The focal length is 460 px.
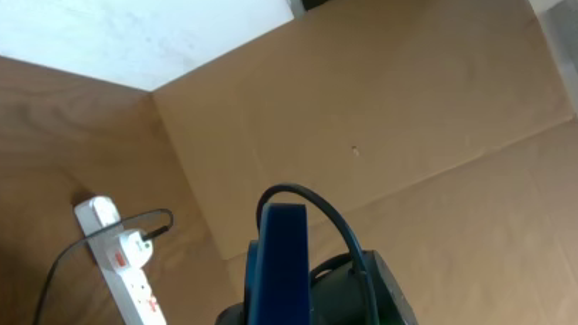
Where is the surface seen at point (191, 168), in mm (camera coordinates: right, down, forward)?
(-214, 13, 1003)

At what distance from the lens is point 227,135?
38.66 inches

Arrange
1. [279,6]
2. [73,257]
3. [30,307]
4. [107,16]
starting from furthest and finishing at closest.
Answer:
[279,6] > [107,16] > [73,257] > [30,307]

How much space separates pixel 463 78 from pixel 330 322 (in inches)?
29.85

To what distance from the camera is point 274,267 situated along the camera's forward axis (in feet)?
0.273

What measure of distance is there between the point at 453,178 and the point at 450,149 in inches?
2.20

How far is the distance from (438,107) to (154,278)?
1.987 feet

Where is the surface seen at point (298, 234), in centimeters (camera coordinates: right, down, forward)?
(0.2, 1.4, 9.1)

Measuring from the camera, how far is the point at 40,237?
20.10 inches

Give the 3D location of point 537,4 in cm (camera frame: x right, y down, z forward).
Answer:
(136.7, -86.7, 257.6)

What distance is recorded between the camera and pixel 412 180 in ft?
3.019

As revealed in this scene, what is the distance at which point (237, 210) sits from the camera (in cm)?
99.1

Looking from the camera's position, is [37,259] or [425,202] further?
[425,202]

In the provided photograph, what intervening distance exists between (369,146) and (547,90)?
33.9 cm

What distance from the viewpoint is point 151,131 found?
930 millimetres

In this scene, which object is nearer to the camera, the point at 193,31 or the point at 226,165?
the point at 193,31

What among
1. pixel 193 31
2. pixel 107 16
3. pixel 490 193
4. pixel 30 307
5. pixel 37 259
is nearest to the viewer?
pixel 30 307

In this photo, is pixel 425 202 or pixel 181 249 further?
pixel 425 202

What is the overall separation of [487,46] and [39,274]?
0.822m

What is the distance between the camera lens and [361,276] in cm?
24.4

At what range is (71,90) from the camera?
0.712m

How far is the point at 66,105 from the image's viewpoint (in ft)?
2.219

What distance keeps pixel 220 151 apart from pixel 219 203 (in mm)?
114
